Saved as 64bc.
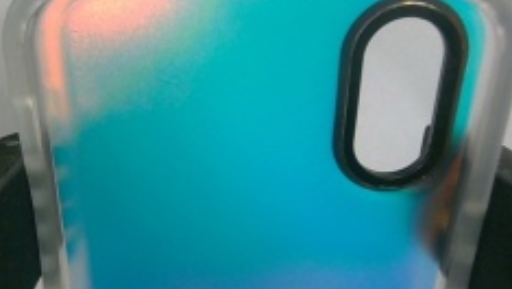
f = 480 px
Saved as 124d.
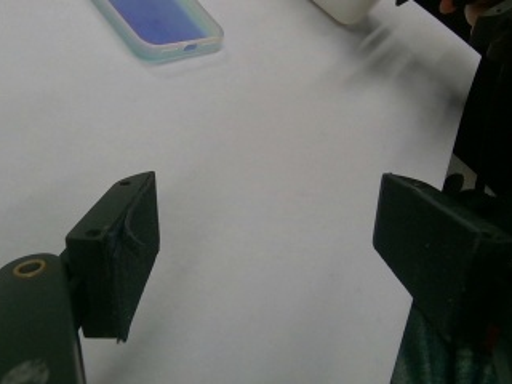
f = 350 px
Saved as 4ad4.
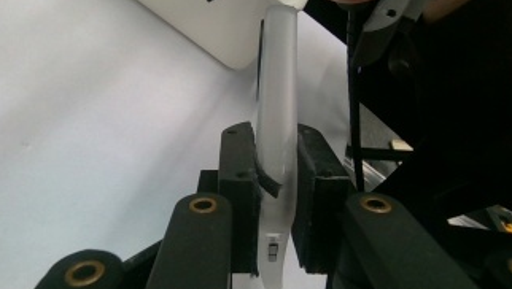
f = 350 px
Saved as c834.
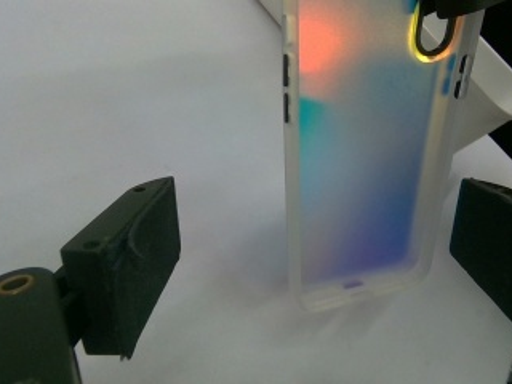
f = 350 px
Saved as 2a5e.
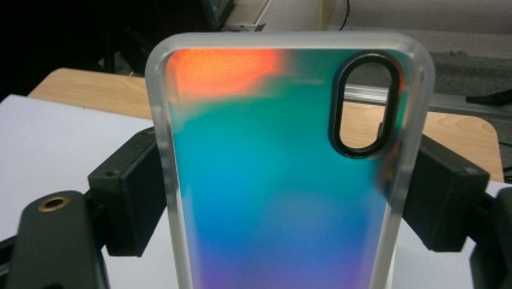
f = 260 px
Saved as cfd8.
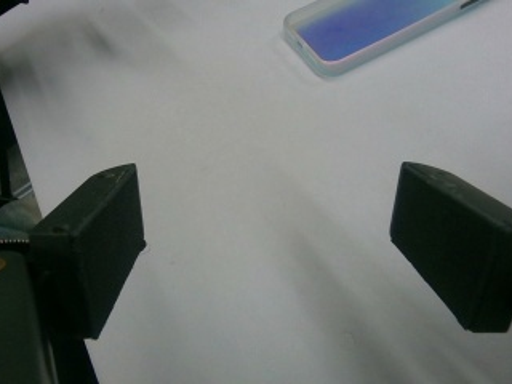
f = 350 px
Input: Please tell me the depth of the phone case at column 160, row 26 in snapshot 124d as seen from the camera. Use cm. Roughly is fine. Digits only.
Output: 24
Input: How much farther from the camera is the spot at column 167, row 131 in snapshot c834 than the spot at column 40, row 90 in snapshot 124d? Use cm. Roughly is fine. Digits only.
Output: 4
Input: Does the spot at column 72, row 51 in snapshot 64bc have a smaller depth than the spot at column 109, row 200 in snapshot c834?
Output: Yes.
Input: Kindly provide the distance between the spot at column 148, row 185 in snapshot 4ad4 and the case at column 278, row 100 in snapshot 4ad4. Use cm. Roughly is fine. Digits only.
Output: 17
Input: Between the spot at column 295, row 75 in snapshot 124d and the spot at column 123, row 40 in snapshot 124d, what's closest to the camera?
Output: spot at column 123, row 40 in snapshot 124d
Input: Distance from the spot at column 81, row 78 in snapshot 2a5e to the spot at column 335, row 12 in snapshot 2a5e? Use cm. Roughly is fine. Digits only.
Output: 149
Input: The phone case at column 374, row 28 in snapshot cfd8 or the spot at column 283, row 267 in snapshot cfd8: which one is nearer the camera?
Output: spot at column 283, row 267 in snapshot cfd8
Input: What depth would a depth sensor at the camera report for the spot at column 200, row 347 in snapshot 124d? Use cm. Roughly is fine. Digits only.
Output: 15
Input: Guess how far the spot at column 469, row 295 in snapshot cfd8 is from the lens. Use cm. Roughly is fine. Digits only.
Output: 8
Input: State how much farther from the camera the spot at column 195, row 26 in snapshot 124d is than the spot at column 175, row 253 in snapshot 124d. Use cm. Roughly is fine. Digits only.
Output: 9
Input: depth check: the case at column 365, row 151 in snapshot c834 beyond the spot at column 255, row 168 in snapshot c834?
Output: No.
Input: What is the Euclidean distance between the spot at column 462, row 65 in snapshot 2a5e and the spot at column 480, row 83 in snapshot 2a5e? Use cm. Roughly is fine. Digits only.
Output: 12
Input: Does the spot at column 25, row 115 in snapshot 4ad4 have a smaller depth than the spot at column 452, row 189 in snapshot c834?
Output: Yes.
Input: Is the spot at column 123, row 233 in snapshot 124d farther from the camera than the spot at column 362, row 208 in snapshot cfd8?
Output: No.
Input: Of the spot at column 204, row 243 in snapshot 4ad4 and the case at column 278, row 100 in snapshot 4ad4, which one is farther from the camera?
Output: case at column 278, row 100 in snapshot 4ad4
